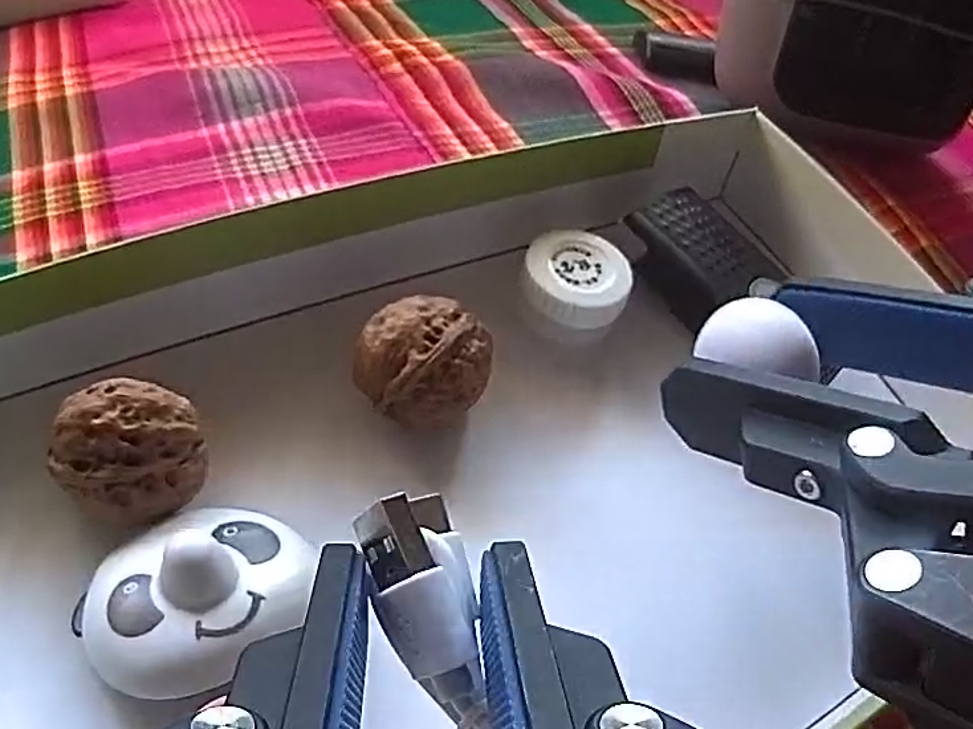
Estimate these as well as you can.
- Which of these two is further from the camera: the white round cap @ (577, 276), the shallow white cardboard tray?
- the white round cap
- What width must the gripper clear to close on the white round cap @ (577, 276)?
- 0.026m
